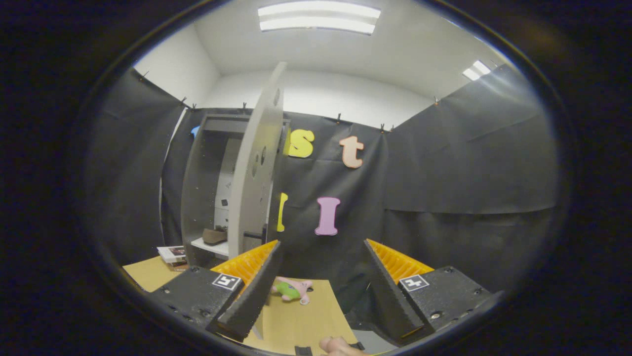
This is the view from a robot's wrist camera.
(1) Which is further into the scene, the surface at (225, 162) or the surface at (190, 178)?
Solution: The surface at (225, 162).
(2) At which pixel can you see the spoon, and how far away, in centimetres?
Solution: This photo doesn't show any spoon.
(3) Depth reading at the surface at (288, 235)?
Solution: 100.9 centimetres.
